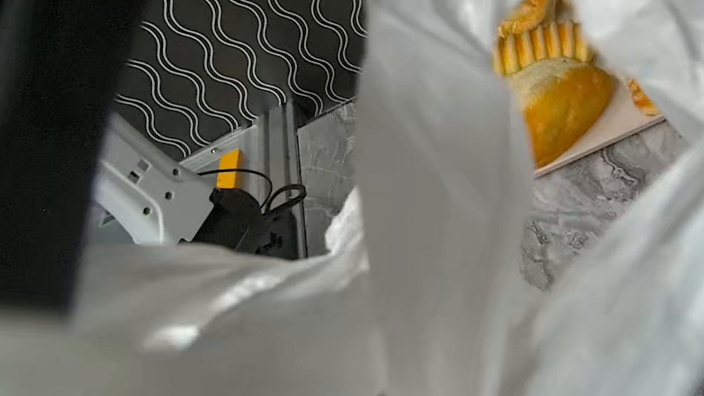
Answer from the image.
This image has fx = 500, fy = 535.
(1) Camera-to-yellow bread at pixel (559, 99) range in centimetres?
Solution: It's about 47.9 centimetres away.
